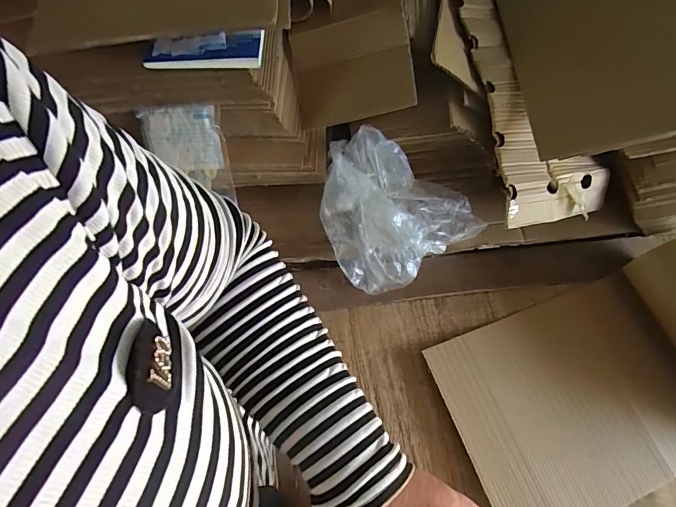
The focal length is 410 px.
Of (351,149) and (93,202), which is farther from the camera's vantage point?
(351,149)

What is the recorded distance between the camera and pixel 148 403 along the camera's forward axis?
19.0 cm

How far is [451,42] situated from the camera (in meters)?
0.671

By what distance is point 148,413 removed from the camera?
7.48 inches

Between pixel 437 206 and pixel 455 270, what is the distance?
13.8cm

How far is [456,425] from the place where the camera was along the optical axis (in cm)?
65.1

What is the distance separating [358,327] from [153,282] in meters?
0.517

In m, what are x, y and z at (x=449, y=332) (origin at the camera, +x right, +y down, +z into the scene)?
(0.204, 0.142, 0.723)

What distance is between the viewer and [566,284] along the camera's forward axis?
763mm

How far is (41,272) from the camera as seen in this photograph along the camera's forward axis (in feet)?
0.574

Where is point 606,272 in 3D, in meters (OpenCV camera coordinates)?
(0.548, 0.039, 0.777)

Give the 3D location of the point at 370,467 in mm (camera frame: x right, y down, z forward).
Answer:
(24, 149, 284)

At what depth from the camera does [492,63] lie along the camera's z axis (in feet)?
2.197

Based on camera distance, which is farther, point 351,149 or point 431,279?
point 431,279

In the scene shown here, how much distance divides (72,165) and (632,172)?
0.826 m

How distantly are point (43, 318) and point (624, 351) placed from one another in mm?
874

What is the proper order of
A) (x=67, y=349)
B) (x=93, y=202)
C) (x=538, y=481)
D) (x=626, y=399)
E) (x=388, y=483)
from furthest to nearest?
(x=626, y=399) > (x=538, y=481) > (x=388, y=483) > (x=93, y=202) > (x=67, y=349)

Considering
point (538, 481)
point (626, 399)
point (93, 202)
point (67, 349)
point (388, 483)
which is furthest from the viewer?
point (626, 399)

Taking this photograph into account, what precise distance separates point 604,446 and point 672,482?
115mm

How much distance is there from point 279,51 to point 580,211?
596 mm

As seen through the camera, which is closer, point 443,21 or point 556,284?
point 443,21

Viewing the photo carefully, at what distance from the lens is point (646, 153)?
26.64 inches

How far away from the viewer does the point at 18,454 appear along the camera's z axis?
0.504 feet
